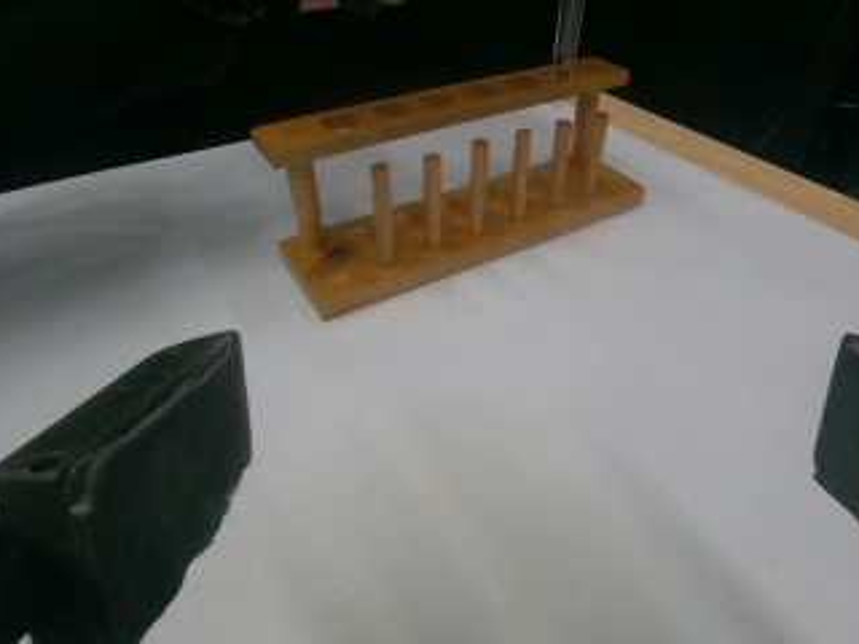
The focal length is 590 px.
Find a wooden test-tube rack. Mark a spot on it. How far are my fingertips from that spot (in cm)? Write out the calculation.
Where the fingertips would meet: pixel (517, 355), depth ~ 11.2 cm
Wooden test-tube rack: pixel (361, 261), depth ~ 33.3 cm
Ahead = object depth - fingertip depth = 33.3 - 11.2 = 22.1 cm
Right of the fingertips ~ -7.2 cm
Down from the fingertips ~ -4.1 cm
Total distance = sqrt(ahead**2 + right**2 + down**2) = sqrt(22.1**2 + (-7.2)**2 + (-4.1)**2) = 23.6 cm
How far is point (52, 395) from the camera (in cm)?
27.3
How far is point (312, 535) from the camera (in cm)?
22.0
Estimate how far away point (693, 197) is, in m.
0.425
